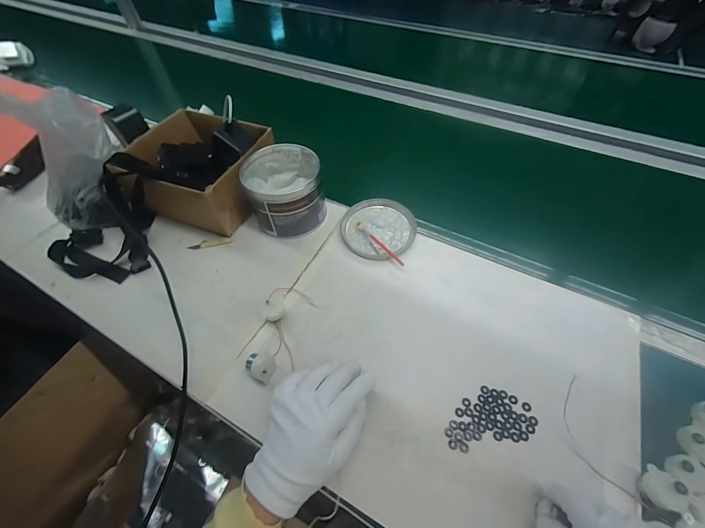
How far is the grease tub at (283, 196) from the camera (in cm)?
52.1
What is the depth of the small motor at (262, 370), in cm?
38.5
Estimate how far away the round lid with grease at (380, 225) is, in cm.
53.2
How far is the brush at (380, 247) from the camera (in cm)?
50.9
